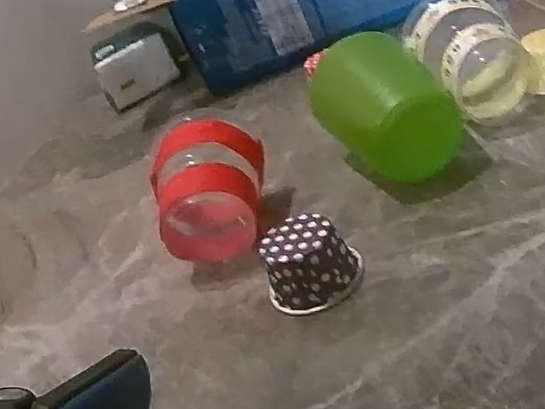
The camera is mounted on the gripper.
What's the grasp width for the green cup? Write numbers in words.
six centimetres
depth from camera for the green cup
Write numbers in words.
thirty-six centimetres
